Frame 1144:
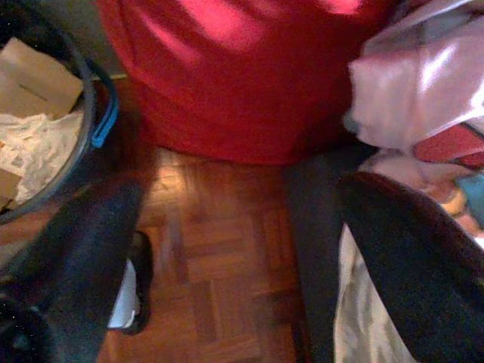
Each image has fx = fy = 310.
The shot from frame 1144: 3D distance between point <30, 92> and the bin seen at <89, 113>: 17 centimeters
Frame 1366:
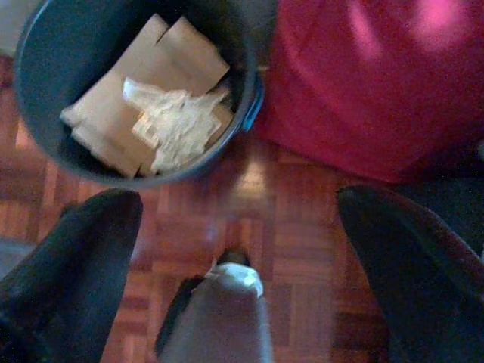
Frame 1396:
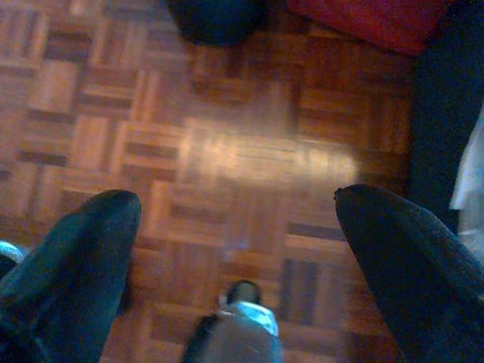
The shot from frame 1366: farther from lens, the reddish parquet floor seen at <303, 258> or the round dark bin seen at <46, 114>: the reddish parquet floor
